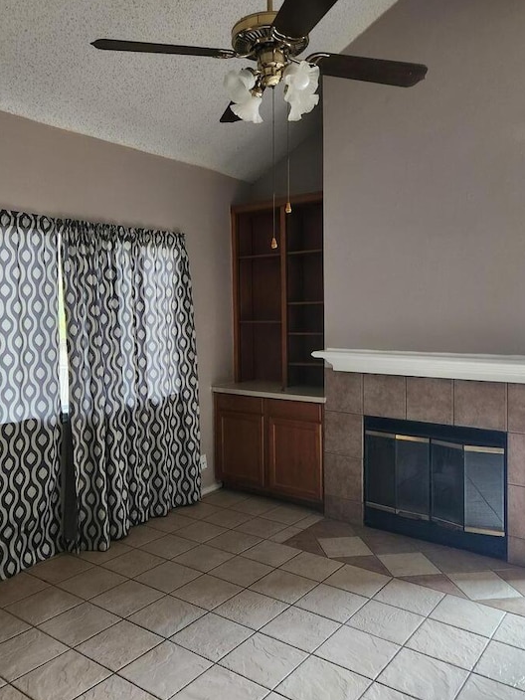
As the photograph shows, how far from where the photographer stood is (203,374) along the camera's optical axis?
4810 mm

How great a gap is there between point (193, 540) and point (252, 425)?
108 cm

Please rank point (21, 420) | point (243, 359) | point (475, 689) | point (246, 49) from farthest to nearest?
point (243, 359)
point (21, 420)
point (475, 689)
point (246, 49)

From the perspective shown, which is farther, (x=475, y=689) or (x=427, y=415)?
(x=427, y=415)

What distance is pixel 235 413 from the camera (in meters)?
4.79

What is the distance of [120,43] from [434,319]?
2.59 meters

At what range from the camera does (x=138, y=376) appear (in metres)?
4.15

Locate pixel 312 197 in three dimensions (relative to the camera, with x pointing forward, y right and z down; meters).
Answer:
(4.46, 0.39, -1.18)

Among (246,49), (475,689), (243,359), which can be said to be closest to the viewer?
(246,49)

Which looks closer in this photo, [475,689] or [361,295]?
[475,689]

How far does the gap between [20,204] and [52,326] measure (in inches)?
30.1

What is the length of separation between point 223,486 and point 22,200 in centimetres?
280

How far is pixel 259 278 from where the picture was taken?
5242 millimetres

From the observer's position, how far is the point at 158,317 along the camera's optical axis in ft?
14.1

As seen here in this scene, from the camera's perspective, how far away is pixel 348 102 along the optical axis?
3.99m

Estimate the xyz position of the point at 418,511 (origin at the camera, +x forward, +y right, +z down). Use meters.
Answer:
(3.87, 1.01, 1.05)

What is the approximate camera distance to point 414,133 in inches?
148

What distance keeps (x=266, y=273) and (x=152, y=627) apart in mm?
3124

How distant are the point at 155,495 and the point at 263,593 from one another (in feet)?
4.49

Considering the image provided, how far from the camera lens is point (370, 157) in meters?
3.93

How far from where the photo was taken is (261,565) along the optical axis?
11.7ft

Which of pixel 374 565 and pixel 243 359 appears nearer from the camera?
pixel 374 565

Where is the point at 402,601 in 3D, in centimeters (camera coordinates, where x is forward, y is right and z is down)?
(314, 73, 132)
